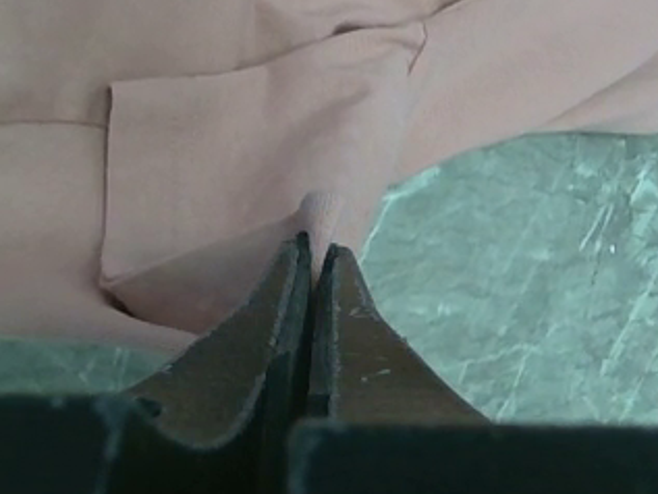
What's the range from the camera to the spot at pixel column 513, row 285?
35.0 centimeters

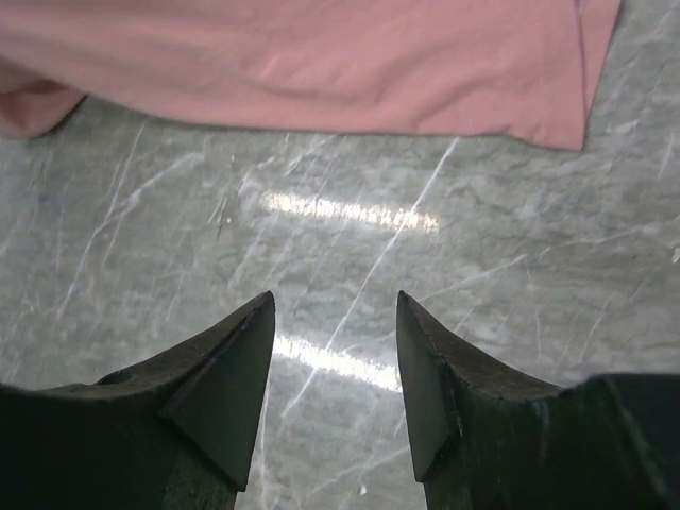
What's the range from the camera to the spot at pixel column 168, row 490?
7.0 centimeters

